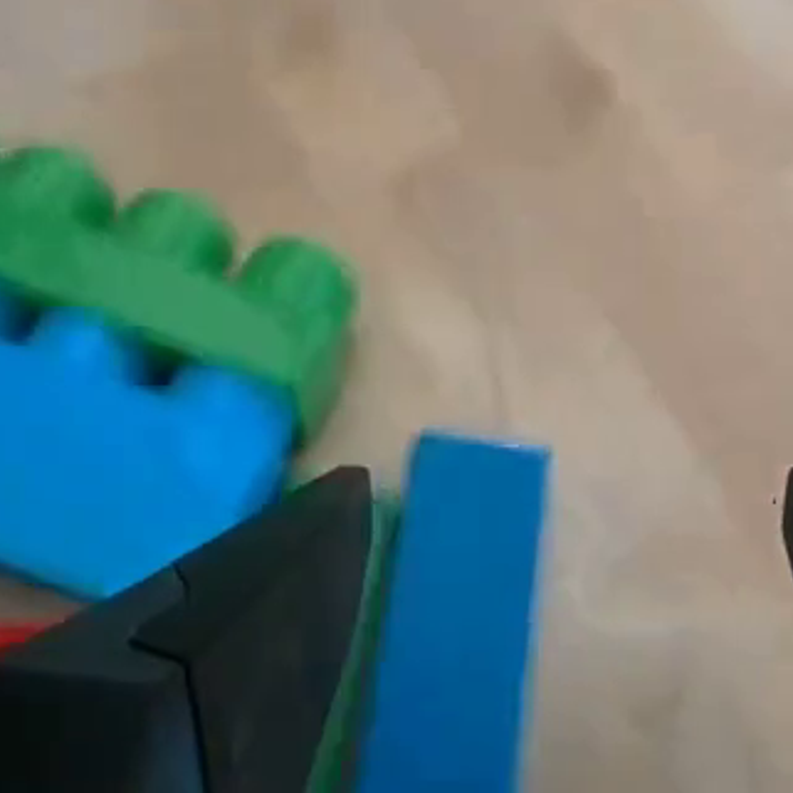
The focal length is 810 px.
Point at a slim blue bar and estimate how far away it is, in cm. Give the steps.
Position in the image: (440, 742)
Opposite edges: (386, 615), (529, 629)
Size in the image = √((529 - 386)² + (629 - 615)²) = 144 px
Real size ≈ 2.8 cm
Distance = focal length × real size / size in the image = 810 × 2.8 / 144 = 15.8 cm
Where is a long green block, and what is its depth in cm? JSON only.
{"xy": [134, 268], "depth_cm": 16.6}
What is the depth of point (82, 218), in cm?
18.1
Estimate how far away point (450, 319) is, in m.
0.204
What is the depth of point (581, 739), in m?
0.164
